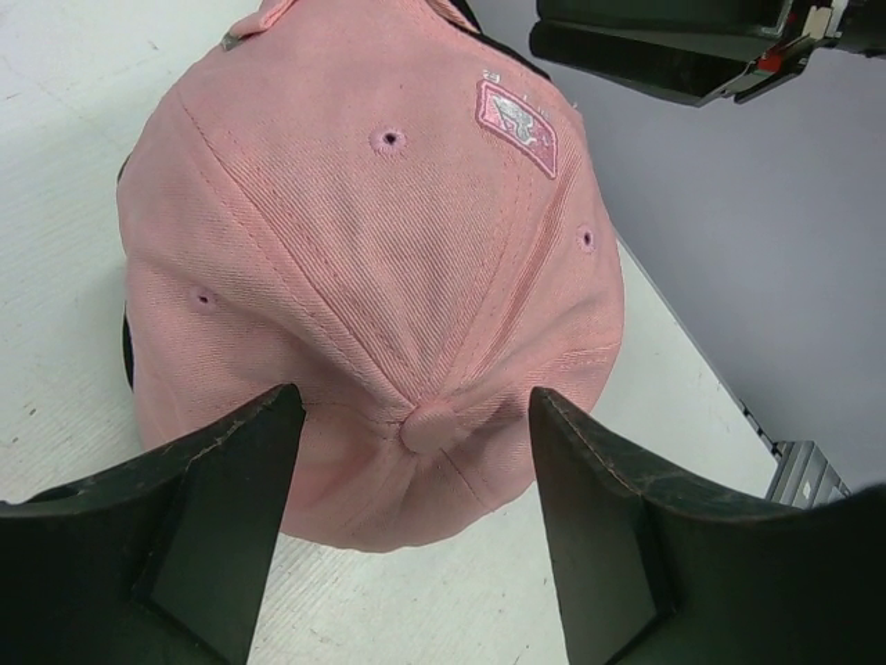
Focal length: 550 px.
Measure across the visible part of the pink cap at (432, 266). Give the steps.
True span ≈ 14.5 cm
Edges: (127, 293), (617, 251)
Apparent span = √((617 - 127)² + (293 - 251)²) = 492 px
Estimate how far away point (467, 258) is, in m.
0.132
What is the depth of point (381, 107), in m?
0.133
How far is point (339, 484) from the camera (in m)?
0.151
